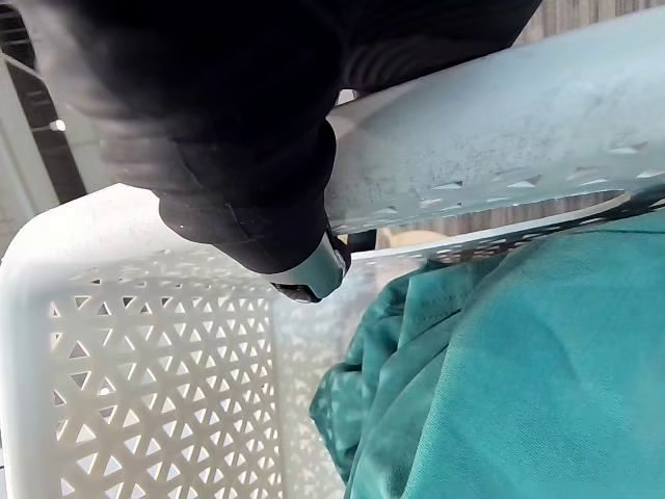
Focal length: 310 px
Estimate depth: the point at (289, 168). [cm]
Maybe 5.9cm.
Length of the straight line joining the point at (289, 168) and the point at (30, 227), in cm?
Around 10.7cm, point to point.
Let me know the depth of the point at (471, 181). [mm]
I'd estimate 74mm.
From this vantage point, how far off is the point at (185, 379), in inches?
Roughly 7.0in.
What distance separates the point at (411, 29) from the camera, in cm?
Maybe 6.3cm.
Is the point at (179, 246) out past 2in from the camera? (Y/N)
Y
